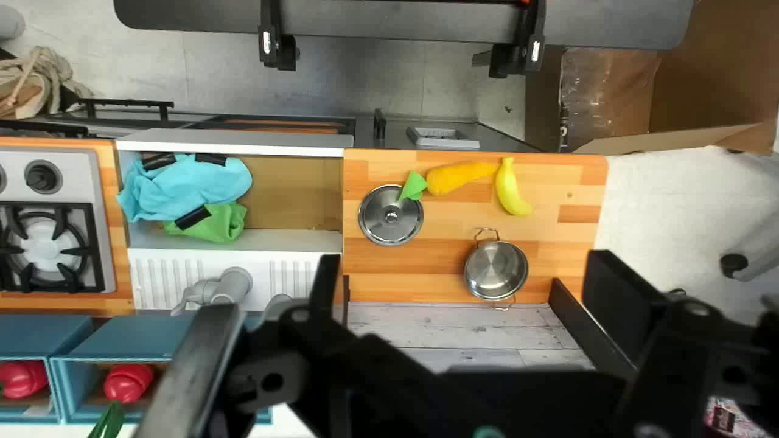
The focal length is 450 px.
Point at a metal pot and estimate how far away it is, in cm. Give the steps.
Pixel: (496, 265)
Edges: (468, 257), (527, 276)
Span in the image = sqrt((527 - 468)^2 + (276 - 257)^2) = 62 px
Real span ≈ 9.5 cm
Distance from the camera = focal length * real span / span in the image = 450 * 9.5 / 62 = 69.0 cm
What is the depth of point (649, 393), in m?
0.079
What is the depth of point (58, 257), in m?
0.666
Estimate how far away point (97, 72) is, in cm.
115.9
